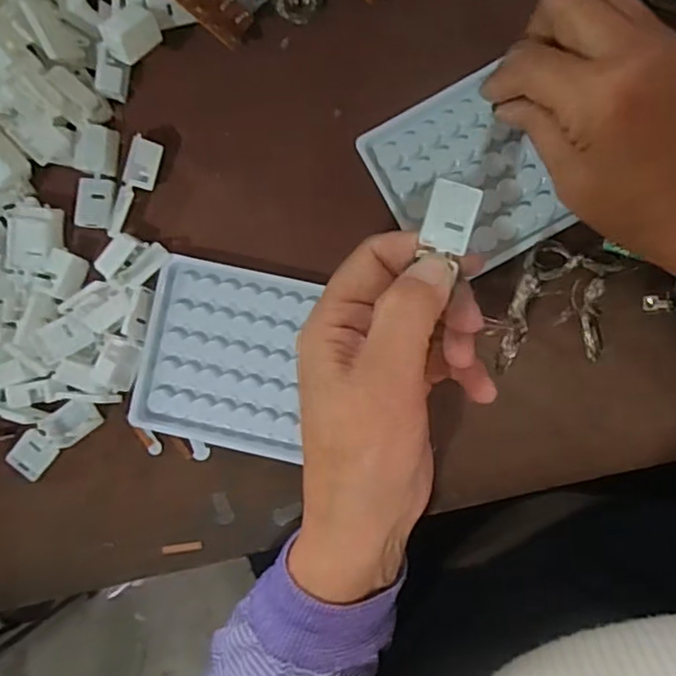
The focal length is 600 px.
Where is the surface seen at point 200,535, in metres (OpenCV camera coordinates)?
(-0.072, 0.109, 0.347)

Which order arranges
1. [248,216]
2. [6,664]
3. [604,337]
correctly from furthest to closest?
1. [6,664]
2. [248,216]
3. [604,337]

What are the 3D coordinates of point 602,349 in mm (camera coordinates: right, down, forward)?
(142, 6, 301)

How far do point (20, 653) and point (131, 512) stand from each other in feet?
3.400

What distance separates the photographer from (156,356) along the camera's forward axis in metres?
0.345

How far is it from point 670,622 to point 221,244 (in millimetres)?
293

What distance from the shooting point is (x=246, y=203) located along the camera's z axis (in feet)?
1.118

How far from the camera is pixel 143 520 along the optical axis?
35.3 cm

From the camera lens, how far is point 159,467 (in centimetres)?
35.2

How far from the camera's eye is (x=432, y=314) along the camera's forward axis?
0.222 meters

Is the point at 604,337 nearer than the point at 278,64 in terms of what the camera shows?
Yes

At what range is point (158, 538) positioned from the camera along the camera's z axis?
35.2 cm

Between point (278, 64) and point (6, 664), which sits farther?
point (6, 664)

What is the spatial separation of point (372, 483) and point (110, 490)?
0.608ft

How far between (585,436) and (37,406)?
29.5 centimetres

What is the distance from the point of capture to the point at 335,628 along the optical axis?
0.251 meters

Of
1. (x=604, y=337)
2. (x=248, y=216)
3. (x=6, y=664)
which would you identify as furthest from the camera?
(x=6, y=664)

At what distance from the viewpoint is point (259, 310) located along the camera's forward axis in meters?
0.336

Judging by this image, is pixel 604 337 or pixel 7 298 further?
pixel 7 298

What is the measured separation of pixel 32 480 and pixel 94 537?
47mm

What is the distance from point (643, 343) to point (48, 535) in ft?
1.131

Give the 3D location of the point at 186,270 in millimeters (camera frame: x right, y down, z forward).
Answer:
(-79, -37, 345)

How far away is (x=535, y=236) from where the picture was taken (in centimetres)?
29.6
